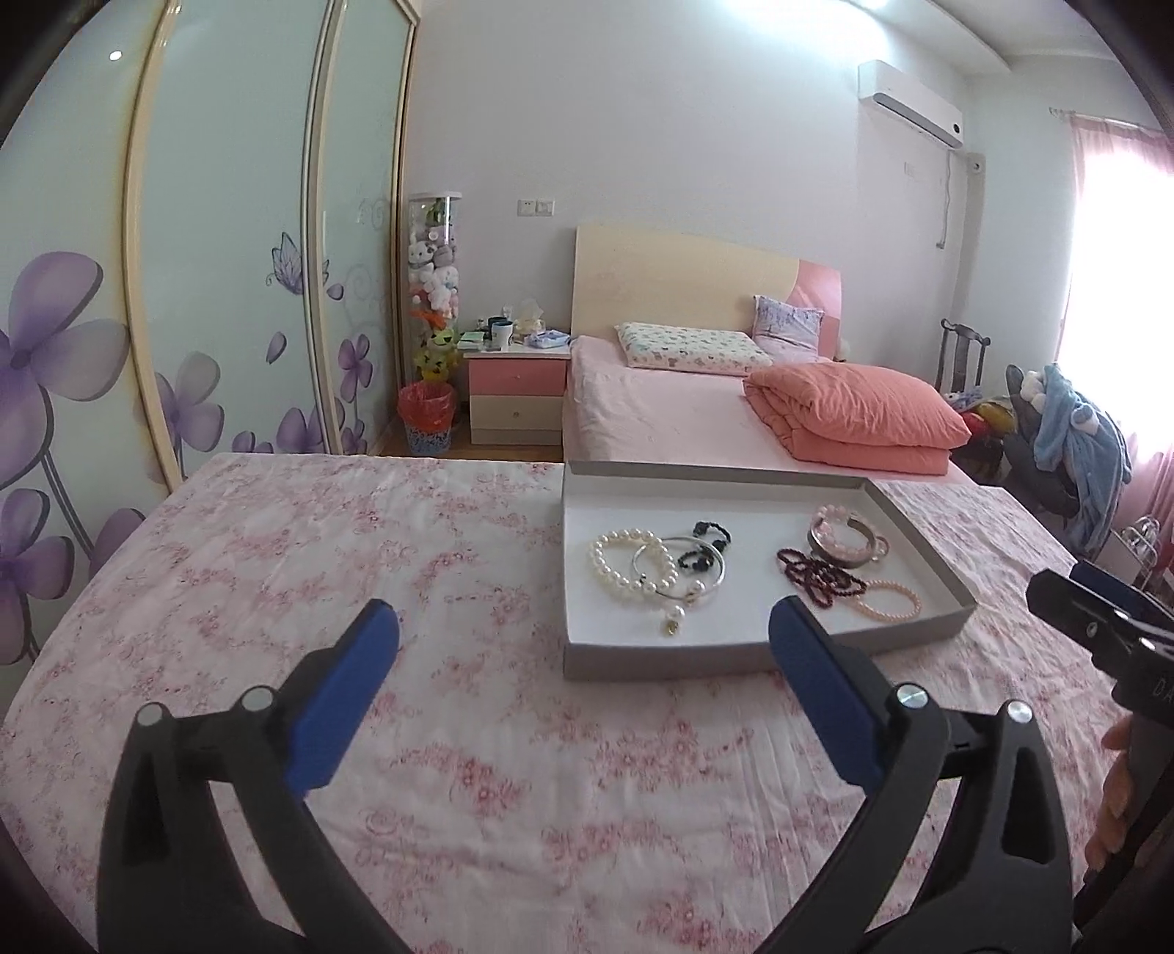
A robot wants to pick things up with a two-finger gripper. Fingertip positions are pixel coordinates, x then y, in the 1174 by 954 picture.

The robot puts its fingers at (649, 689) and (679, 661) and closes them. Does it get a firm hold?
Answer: No

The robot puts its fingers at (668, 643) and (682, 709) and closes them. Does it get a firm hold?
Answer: Yes

